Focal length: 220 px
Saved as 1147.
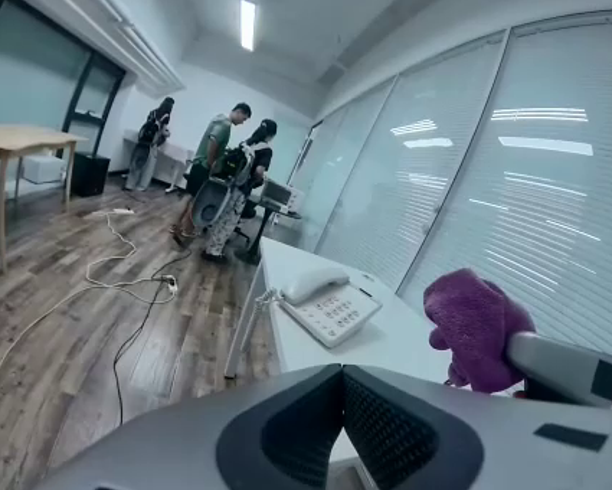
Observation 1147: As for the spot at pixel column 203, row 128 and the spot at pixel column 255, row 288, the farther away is the spot at pixel column 203, row 128.
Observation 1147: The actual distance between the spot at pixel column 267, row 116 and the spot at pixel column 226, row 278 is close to three hundred seventy-three centimetres.
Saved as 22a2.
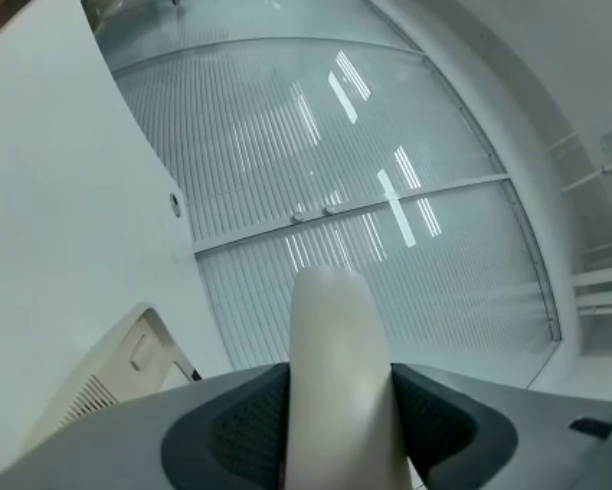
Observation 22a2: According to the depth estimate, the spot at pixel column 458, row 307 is seventy-one centimetres from the camera.
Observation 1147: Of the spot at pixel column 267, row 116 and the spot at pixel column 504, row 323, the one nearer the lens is the spot at pixel column 504, row 323.
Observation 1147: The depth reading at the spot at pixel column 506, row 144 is sixty-one centimetres.
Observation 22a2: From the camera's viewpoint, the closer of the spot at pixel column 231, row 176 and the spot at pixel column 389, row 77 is the spot at pixel column 231, row 176.
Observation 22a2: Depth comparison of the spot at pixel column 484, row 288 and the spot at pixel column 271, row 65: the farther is the spot at pixel column 271, row 65.
